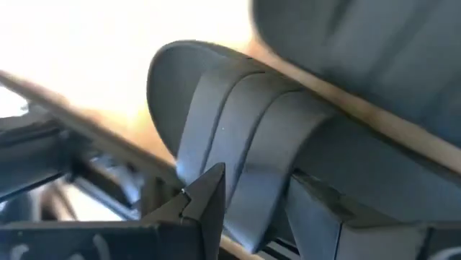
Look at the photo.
Expressed in the hand's own frame, the displacement to the strap @ (241, 158) is 6 mm left, 6 mm up and 3 mm forward.
